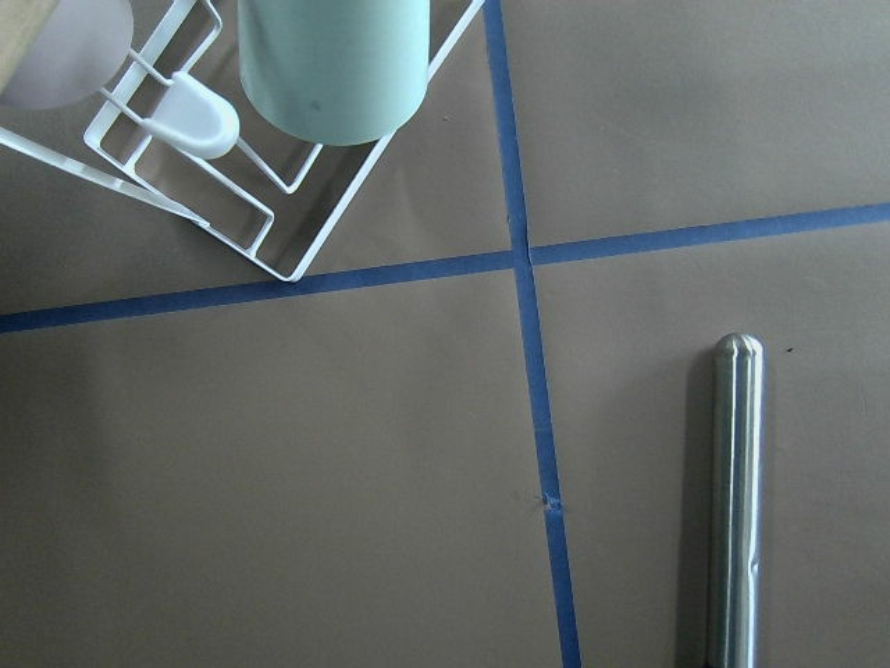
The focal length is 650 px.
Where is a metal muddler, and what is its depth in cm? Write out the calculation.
Position in the image: (733, 507)
Endpoints: (712, 500), (759, 501)
Span in pixels = √((759 − 712)² + (501 − 500)²) = 47 px
Physical span ≈ 2.3 cm
Depth = focal length × physical span / span in pixels = 650 × 2.3 / 47 = 31.8 cm
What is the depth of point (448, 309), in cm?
34.6
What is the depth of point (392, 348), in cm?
34.7
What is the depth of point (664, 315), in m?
0.35
